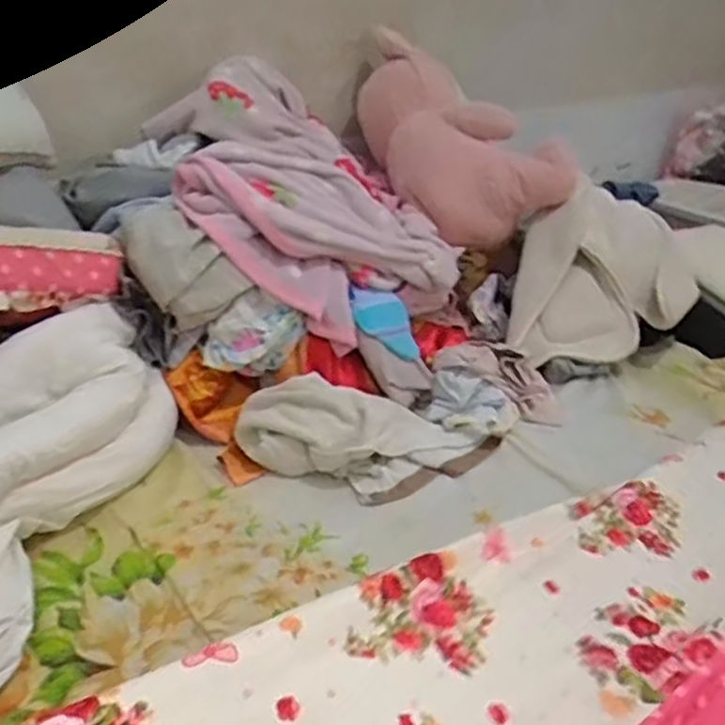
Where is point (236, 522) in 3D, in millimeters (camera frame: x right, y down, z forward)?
(-148, 187, 836)

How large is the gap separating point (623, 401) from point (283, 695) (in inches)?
32.85

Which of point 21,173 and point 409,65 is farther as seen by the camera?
point 409,65

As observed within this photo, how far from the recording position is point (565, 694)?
23.05 inches

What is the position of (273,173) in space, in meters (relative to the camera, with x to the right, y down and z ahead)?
(-0.132, -0.282, 1.066)

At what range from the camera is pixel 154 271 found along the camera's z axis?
3.083 feet

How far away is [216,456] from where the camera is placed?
0.94 metres

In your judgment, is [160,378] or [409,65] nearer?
[160,378]

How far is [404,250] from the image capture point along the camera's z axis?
107.9cm

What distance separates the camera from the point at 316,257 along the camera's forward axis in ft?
3.33

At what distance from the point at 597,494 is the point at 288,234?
53.1 centimetres

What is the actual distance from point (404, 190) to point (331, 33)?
40.7 centimetres

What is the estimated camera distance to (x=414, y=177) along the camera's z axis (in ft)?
4.51

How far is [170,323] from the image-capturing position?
0.99 meters

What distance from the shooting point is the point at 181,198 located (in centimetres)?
100.7

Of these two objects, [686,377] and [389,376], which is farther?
[686,377]

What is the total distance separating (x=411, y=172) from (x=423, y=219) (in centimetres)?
19.3

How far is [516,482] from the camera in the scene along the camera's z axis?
962 mm

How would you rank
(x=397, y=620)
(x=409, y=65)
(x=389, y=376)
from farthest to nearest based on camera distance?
(x=409, y=65) > (x=389, y=376) > (x=397, y=620)

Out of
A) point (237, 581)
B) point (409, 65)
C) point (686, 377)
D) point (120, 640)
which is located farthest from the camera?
point (409, 65)

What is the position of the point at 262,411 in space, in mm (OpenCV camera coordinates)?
(-129, 64, 924)

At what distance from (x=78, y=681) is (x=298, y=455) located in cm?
35.3

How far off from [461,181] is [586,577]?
0.78 meters
